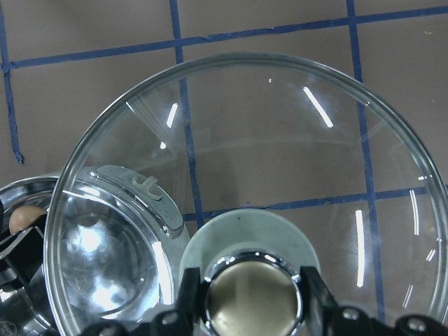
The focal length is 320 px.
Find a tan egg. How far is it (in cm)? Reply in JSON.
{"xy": [25, 215], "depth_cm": 33.2}
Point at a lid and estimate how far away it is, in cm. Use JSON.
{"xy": [276, 133], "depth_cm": 43.8}
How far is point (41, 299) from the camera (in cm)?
36.5
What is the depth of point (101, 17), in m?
0.441
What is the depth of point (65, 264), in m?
0.201
